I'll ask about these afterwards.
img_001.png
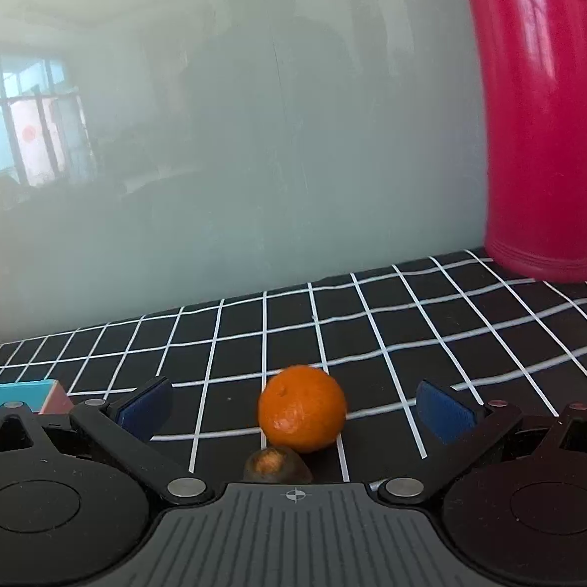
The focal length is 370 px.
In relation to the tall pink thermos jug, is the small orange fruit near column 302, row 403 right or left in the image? left
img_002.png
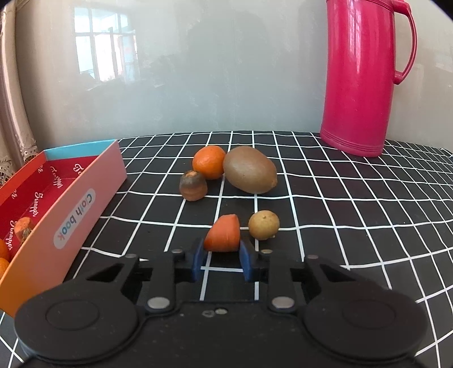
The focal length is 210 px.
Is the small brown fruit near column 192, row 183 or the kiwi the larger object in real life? the kiwi
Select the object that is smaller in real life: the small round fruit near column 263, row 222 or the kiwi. the small round fruit
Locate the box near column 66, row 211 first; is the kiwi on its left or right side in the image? right
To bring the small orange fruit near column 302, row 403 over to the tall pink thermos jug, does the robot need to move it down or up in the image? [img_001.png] up
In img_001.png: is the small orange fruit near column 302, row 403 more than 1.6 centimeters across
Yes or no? yes
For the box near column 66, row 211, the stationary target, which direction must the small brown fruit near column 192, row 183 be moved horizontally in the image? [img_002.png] left
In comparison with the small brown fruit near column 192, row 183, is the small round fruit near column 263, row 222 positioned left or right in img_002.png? right
